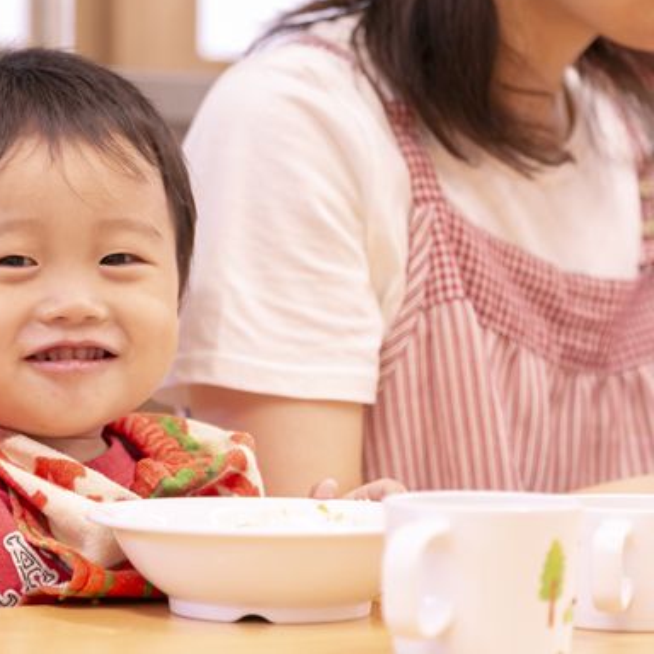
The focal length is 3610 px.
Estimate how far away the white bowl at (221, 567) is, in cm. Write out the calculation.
Endpoints: (93, 519), (384, 529)
True span ≈ 10.0 cm
Span in pixels = √((384 - 93)² + (529 - 519)²) = 291 px
Distance from the camera = focal length × true span / span in pixels = 3610 × 10.0 / 291 = 124.1 cm
